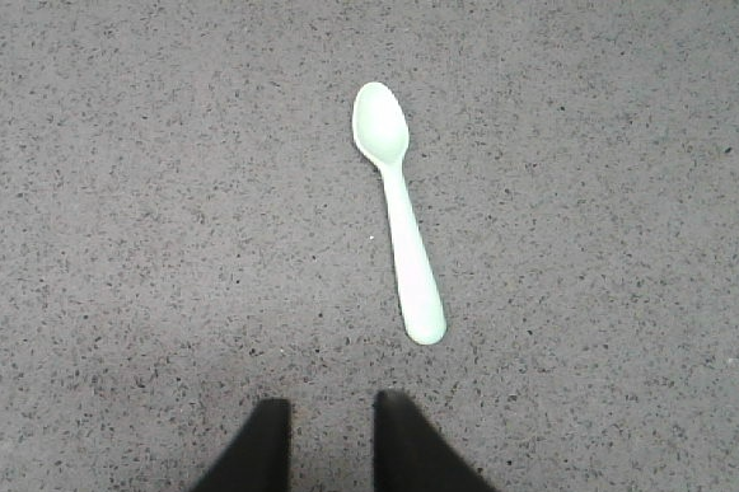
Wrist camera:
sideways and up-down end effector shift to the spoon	3.3 cm to the right, 2.1 cm up
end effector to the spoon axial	27.4 cm
